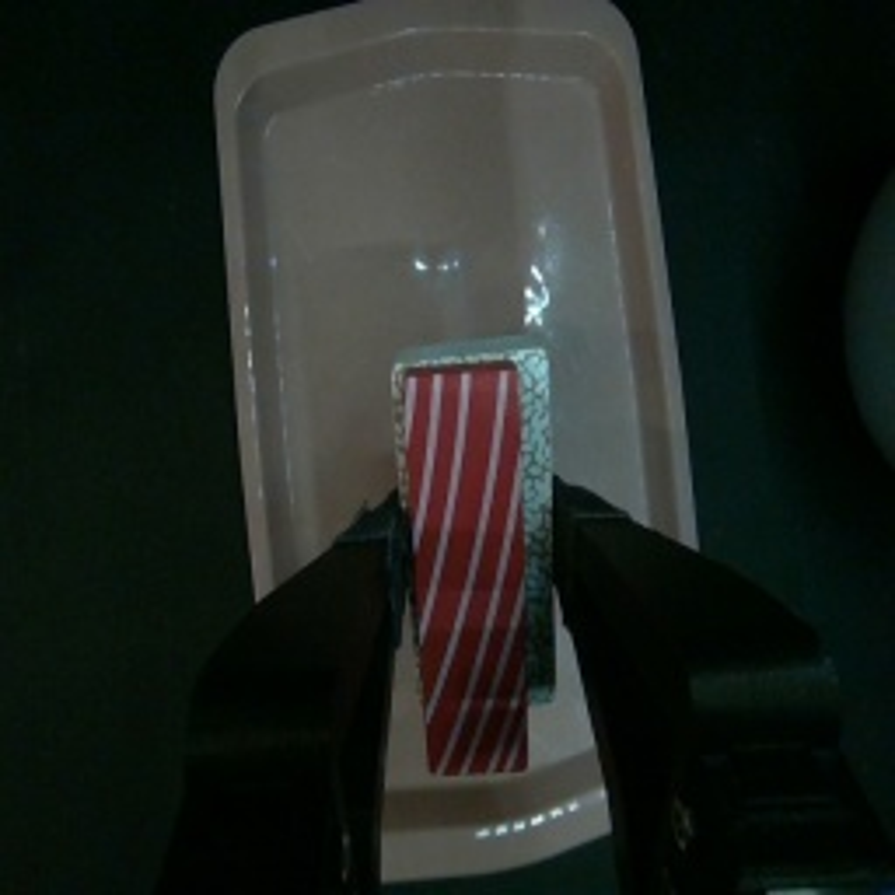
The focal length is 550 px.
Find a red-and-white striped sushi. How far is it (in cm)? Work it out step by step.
Pixel: (473, 564)
Edge pixels: (413, 562), (549, 555)
Size in the image = sqrt((549 - 413)^2 + (562 - 555)^2) = 136 px
Actual size ≈ 2.9 cm
Depth = focal length * actual size / size in the image = 550 * 2.9 / 136 = 11.7 cm
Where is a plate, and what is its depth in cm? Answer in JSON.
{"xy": [421, 145], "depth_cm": 22.2}
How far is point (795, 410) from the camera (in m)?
0.234
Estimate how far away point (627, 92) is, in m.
0.225
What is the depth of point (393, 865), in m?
0.200
